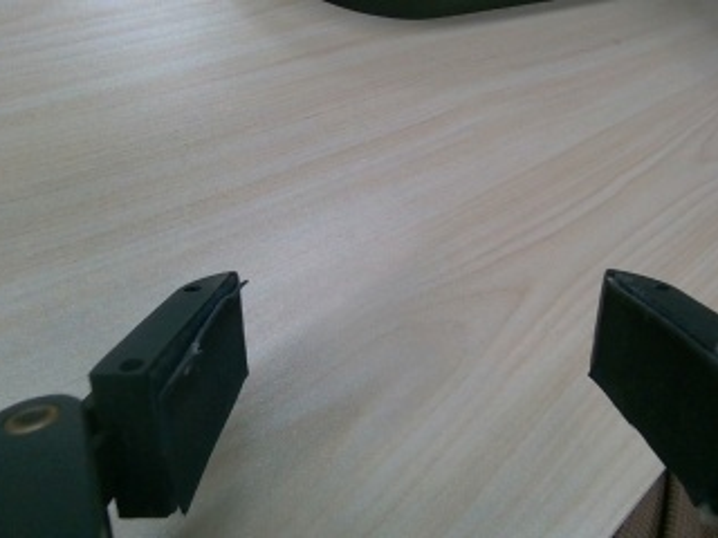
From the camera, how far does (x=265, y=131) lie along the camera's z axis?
167 millimetres

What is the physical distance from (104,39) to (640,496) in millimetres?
226

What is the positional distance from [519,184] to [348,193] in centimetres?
7.0

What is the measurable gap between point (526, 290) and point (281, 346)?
0.086 meters

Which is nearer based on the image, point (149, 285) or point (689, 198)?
point (149, 285)

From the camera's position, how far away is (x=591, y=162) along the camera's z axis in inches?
8.10

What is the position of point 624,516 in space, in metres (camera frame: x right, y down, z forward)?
(0.076, 0.071, 0.136)

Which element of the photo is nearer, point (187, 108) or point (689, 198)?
point (187, 108)

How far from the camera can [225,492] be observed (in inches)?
4.50

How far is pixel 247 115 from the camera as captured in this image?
168 millimetres

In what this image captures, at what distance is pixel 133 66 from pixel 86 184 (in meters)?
0.050

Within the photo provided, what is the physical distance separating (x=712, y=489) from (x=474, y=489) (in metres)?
0.070

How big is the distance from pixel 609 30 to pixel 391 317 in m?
0.229

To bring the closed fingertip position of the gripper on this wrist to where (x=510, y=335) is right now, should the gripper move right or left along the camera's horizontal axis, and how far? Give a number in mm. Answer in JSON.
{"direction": "right", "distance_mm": 35}

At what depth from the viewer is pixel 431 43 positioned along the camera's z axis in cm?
21.4

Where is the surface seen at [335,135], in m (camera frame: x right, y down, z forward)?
(-0.008, -0.048, 0.174)

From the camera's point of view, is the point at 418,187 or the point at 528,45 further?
the point at 528,45

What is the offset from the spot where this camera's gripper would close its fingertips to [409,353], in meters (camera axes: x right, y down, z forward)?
(0.002, 0.018, 0.031)

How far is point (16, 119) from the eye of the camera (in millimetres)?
144

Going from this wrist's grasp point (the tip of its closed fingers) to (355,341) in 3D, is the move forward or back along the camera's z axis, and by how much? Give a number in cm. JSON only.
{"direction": "forward", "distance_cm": 2.8}

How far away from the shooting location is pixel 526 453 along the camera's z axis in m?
0.138

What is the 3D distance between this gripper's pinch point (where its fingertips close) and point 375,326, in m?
0.035

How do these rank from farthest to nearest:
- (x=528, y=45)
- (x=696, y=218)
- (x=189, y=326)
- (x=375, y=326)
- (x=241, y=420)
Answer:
(x=528, y=45)
(x=696, y=218)
(x=375, y=326)
(x=241, y=420)
(x=189, y=326)

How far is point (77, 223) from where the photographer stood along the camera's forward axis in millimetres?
135

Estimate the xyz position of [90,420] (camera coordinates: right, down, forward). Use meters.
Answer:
(-0.035, 0.020, 0.064)

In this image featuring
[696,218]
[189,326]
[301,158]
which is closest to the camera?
[189,326]

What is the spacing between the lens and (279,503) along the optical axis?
0.116m
